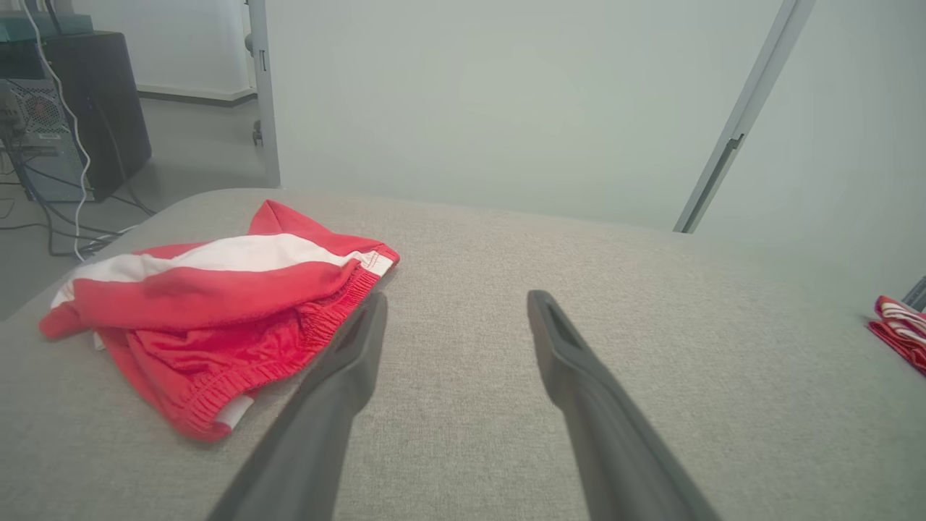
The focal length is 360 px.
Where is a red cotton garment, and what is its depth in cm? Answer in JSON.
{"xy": [213, 315], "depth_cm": 20.9}
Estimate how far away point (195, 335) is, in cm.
20.4
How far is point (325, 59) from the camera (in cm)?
66.1
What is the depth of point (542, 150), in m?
0.78
